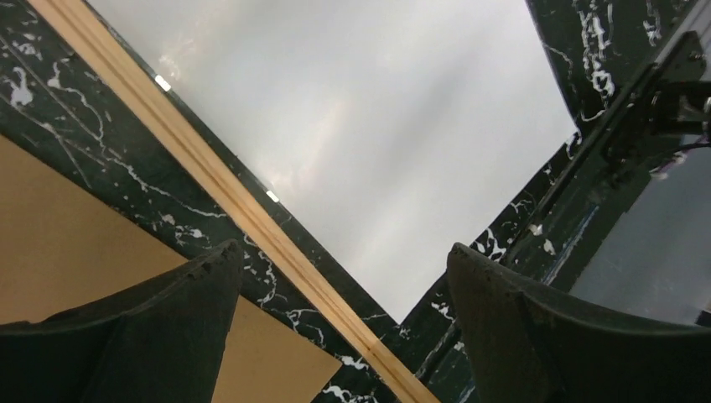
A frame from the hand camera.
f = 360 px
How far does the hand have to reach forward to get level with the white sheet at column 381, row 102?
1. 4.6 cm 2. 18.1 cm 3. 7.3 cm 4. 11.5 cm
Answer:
2
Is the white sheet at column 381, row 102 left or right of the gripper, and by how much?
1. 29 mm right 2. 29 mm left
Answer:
1
